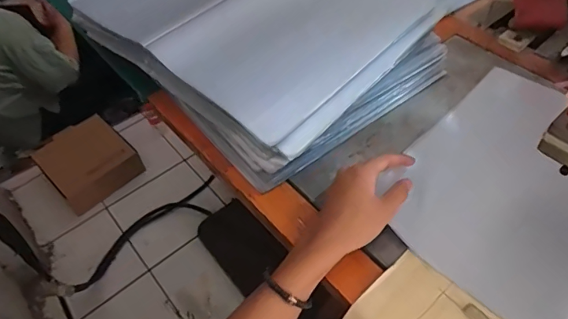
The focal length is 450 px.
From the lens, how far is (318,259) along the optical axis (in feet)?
1.449

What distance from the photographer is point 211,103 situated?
51.7 centimetres

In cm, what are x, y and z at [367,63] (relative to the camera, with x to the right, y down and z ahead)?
(10.6, -12.1, 54.9)

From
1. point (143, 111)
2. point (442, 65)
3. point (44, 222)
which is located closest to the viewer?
point (442, 65)

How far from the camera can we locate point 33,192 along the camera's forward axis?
1.569 meters

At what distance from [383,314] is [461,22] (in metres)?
0.519

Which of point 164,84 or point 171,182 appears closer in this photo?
point 164,84

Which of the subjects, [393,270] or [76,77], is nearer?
[393,270]

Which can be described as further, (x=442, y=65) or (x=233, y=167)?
(x=442, y=65)

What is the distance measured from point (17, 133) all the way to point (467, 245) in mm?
1680

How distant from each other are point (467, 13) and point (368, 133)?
33.6 cm

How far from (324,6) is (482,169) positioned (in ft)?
0.997

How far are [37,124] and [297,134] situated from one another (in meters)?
1.495

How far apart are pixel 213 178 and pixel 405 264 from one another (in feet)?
3.761

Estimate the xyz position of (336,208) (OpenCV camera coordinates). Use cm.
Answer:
(5.5, 5.0, 45.8)

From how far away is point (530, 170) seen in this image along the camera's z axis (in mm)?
526

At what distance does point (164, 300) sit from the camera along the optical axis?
1335 millimetres

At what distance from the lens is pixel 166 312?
1319 mm

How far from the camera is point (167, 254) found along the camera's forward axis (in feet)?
4.614

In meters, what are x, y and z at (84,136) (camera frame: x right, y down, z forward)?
(-0.669, -0.082, 1.564)

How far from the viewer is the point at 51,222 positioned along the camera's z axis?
146.9cm

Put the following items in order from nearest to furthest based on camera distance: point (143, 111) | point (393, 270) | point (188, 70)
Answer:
point (393, 270) → point (188, 70) → point (143, 111)

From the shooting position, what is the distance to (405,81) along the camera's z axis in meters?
0.605
